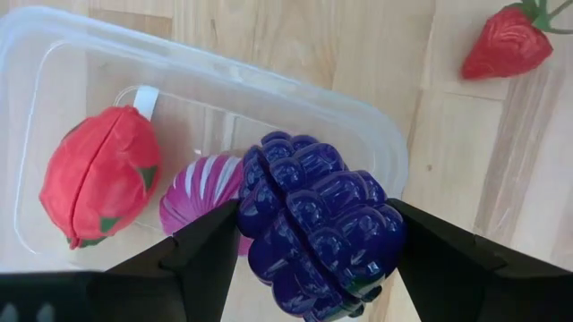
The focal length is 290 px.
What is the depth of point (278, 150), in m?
0.103
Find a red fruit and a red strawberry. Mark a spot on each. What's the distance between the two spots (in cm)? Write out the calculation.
Red fruit: at (98, 174), depth ≈ 12.8 cm
Red strawberry: at (506, 45), depth ≈ 13.2 cm
Difference across the image ≈ 19.4 cm
Depth difference = 13.2 - 12.8 = 0.4 cm
Distance = √(difference across the image² + depth difference²) = √(19.4² + 0.4²) = 19.4 cm
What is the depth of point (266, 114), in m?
0.165
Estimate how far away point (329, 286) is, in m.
0.080
